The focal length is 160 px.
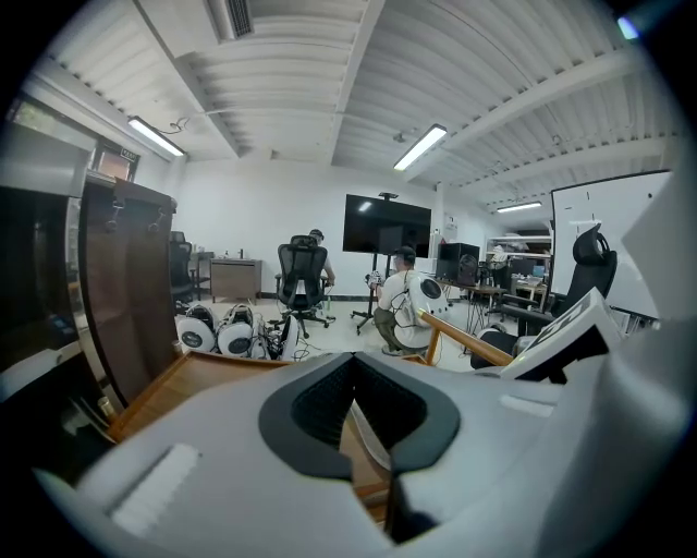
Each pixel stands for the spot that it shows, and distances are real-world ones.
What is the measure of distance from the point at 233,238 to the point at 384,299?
283.6cm

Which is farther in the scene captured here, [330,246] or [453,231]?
[453,231]

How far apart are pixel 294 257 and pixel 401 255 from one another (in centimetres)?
109.8

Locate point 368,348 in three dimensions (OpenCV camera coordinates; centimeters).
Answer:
(21.0, 79.1, 163.8)

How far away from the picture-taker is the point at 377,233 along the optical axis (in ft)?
6.625

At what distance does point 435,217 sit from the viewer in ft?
11.430

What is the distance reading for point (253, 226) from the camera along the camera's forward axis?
2.685 meters

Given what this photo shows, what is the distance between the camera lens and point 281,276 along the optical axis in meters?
1.856

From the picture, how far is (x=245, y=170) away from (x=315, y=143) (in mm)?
1423

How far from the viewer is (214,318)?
1.266 metres

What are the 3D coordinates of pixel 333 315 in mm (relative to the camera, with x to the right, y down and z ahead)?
(-226, 634, 2419)

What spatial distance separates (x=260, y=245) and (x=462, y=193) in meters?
4.850

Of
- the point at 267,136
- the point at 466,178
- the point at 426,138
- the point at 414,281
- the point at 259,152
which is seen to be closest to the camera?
the point at 414,281

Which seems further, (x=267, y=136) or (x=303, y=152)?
(x=303, y=152)

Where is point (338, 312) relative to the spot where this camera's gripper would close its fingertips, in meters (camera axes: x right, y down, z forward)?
(-0.178, 0.565, 2.460)

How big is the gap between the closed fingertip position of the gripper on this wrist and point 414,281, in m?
1.336

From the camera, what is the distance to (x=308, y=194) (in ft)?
9.425

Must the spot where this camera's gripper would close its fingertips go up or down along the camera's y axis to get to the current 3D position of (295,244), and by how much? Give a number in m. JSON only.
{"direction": "up", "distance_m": 0.355}

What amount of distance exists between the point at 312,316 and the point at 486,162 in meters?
3.986

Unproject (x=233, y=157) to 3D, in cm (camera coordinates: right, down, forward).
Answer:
(-222.8, -225.1, 238.5)

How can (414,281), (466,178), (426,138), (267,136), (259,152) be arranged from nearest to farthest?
(414,281)
(426,138)
(267,136)
(259,152)
(466,178)

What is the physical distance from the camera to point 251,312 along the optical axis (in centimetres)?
140.0

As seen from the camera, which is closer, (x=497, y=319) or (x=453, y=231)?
(x=497, y=319)

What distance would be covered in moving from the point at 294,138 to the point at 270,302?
9.462 ft

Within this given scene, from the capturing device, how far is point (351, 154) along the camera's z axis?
275.2cm

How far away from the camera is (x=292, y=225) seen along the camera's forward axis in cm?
285.7

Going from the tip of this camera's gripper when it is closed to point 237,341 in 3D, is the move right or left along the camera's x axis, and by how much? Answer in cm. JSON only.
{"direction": "left", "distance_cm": 82.7}
